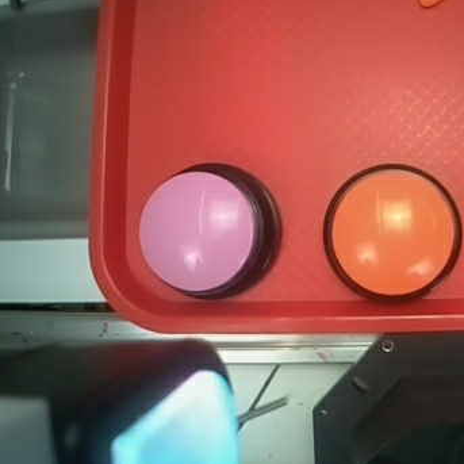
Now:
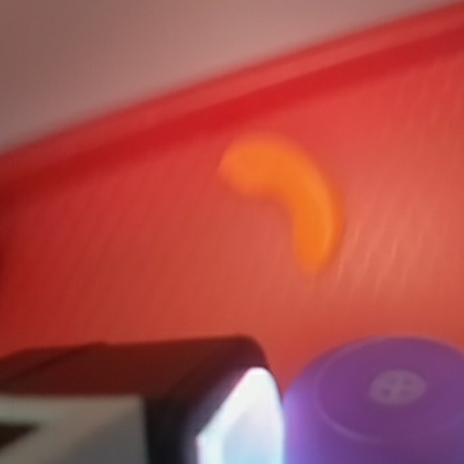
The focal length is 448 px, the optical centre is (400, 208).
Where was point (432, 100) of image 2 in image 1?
out of view
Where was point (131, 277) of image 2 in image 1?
out of view
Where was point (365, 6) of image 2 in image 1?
out of view
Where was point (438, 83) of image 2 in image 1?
out of view
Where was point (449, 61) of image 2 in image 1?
out of view
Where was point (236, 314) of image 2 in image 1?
[375, 14]
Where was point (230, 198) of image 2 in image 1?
out of view
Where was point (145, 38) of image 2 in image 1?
out of view
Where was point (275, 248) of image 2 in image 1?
out of view
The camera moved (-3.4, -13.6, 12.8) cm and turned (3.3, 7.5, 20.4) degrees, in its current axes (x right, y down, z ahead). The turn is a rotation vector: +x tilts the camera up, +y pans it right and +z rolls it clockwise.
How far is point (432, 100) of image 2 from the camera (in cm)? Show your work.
Same point in image 1: out of view, so can't triangulate
Depth ≈ 19.5 cm
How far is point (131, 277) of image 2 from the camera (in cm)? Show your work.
Same point in image 1: out of view, so can't triangulate
Depth ≈ 17.1 cm
